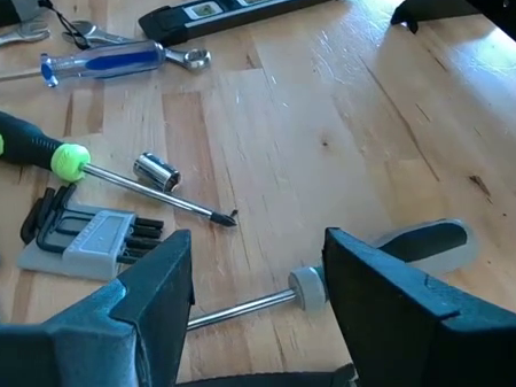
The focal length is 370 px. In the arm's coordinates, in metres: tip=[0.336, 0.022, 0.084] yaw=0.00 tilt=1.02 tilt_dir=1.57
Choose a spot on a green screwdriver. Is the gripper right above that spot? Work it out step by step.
Green screwdriver: pixel (8, 138)
Where the gripper would land: (246, 335)
Offset right in the picture ~ -0.145 m
Offset up in the picture ~ 0.107 m
Picture right, in the arm's axes = (cos(yaw), sin(yaw)) = (cos(0.00), sin(0.00)) = (1.000, 0.000)
Picture up, in the arm's axes = (-sin(yaw), cos(yaw)) = (0.000, 1.000)
Move = offset right * picture right + offset up * picture up = -0.145 * (1.000, 0.000) + 0.107 * (0.000, 1.000) = (-0.145, 0.107) m
Goal = tip + move = (0.336, 0.022) + (-0.145, 0.107) = (0.191, 0.129) m
Length of the move = sqrt((-0.145)**2 + 0.107**2) = 0.180 m
Lined up (within 0.02 m)? 0.180 >= 0.02, so no
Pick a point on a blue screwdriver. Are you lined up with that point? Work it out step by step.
Blue screwdriver: pixel (100, 63)
Where the gripper would land: (246, 335)
Offset right in the picture ~ -0.110 m
Offset up in the picture ~ 0.197 m
Picture right, in the arm's axes = (cos(yaw), sin(yaw)) = (cos(0.00), sin(0.00)) = (1.000, 0.000)
Picture up, in the arm's axes = (-sin(yaw), cos(yaw)) = (0.000, 1.000)
Move = offset right * picture right + offset up * picture up = -0.110 * (1.000, 0.000) + 0.197 * (0.000, 1.000) = (-0.110, 0.197) m
Goal = tip + move = (0.336, 0.022) + (-0.110, 0.197) = (0.226, 0.219) m
Length of the move = sqrt((-0.110)**2 + 0.197**2) = 0.226 m
Lined up (within 0.02 m)? 0.226 >= 0.02, so no
